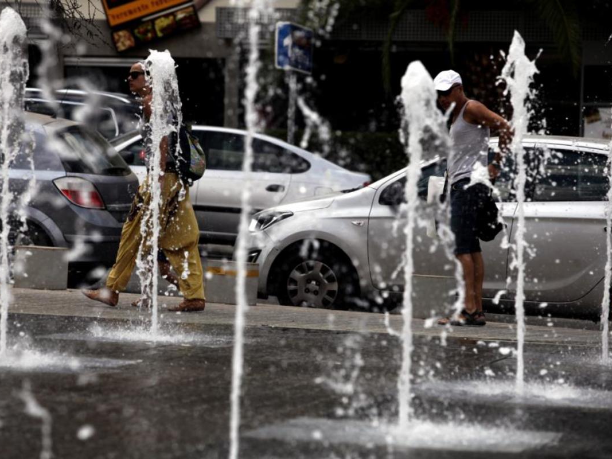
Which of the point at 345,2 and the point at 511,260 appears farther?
the point at 345,2

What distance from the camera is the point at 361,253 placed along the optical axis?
20.1 metres

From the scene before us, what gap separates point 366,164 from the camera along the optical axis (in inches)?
1552

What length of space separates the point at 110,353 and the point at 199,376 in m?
1.54

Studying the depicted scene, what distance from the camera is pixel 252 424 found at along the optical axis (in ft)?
34.5

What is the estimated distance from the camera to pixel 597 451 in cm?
997

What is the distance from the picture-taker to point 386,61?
132ft

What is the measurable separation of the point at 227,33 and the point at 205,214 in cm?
1854

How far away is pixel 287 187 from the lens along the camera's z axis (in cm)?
2876

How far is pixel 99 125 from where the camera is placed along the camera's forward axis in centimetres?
3507

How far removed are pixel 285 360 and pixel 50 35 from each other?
27.1 m

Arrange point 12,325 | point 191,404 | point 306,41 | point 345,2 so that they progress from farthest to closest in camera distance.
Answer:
point 345,2, point 306,41, point 12,325, point 191,404

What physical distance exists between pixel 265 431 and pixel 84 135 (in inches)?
495

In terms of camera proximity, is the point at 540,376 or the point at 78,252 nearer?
the point at 540,376

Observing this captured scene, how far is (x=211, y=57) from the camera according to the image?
47.7m

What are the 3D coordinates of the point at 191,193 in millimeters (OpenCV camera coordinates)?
(-1268, -405, 28151)

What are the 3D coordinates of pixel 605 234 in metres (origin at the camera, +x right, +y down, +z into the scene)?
(2.25, 0.04, 19.05)

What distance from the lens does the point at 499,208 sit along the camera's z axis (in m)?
19.3

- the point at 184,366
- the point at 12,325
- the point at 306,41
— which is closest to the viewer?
the point at 184,366

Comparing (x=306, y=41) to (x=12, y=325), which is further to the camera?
(x=306, y=41)

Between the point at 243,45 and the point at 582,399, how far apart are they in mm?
34666

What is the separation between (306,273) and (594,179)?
8.39ft

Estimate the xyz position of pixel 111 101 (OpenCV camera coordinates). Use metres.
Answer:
(-2.81, -1.85, 36.61)
